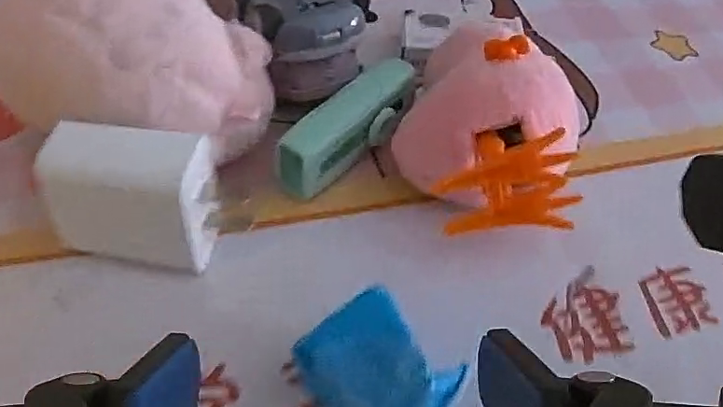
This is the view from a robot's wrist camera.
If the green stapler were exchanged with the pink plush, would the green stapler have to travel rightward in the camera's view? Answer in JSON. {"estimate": "no"}
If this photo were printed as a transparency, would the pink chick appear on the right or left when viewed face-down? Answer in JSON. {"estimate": "left"}
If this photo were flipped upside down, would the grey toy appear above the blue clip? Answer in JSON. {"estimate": "no"}
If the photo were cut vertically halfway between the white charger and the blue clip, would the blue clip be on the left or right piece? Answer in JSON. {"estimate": "right"}
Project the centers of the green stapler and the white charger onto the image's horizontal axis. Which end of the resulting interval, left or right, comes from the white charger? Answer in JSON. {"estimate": "left"}
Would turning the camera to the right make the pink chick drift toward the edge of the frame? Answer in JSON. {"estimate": "no"}
